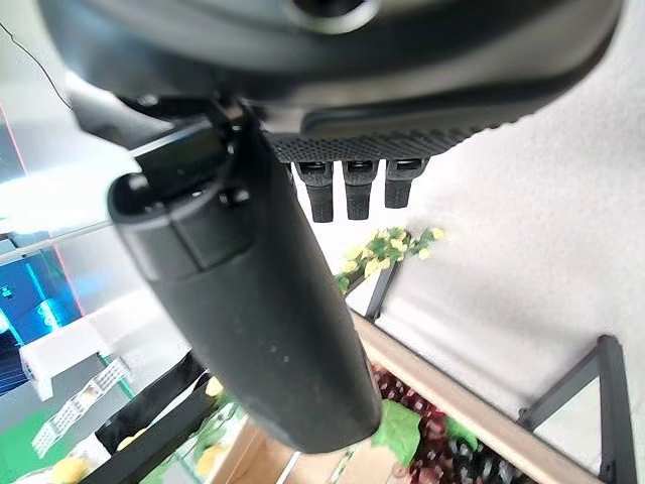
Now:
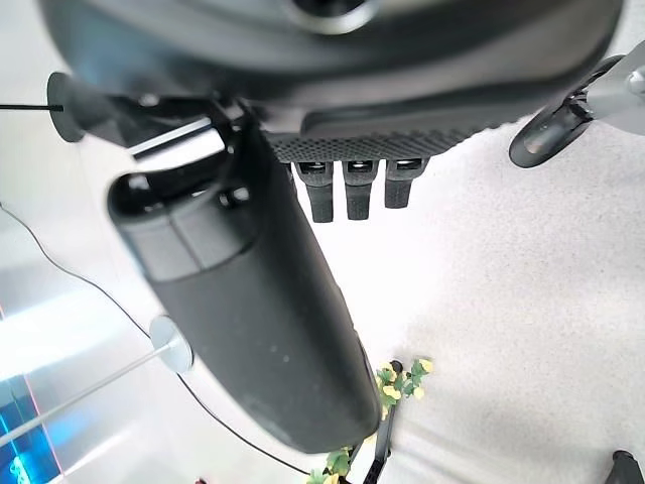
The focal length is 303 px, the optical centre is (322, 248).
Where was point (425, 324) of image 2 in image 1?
[445, 191]
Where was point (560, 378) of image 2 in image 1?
[572, 257]
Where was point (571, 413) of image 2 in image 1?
[571, 293]
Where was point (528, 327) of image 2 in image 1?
[557, 200]
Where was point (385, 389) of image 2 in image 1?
[390, 243]
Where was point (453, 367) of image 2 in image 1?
[462, 239]
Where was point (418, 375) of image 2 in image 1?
[425, 241]
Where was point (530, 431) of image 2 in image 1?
[522, 306]
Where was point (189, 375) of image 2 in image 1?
hidden
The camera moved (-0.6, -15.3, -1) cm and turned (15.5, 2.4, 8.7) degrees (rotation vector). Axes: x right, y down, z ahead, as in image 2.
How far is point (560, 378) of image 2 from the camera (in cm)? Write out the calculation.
Match in image 1: (572, 257)
Lens distortion: small
Without the rotation = (572, 257) rotated by (-15.5, -2.4, -8.7) degrees = (563, 302)
Shift in y = 302 - 378 = -76 px
Pixels from centre = 302 - 248 = 54 px
Depth = (focal length * move down - pixels from centre * move ahead) / shift = (303 * (-15.3) - 54 * (-1)) / (-76) = (-4635.9 - (-54)) / (-76) = -4581.9 / (-76) = 60.3 cm
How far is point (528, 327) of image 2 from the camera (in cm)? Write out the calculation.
Match in image 1: (557, 200)
Lens distortion: small
Without the rotation = (557, 200) rotated by (-15.5, -2.4, -8.7) degrees = (530, 250)
Shift in y = 250 - 327 = -77 px
Pixels from centre = 250 - 248 = 2 px
Depth = (focal length * move down - pixels from centre * move ahead) / shift = (303 * (-15.3) - 2 * (-1)) / (-77) = (-4635.9 - (-2)) / (-77) = -4633.9 / (-77) = 60.2 cm
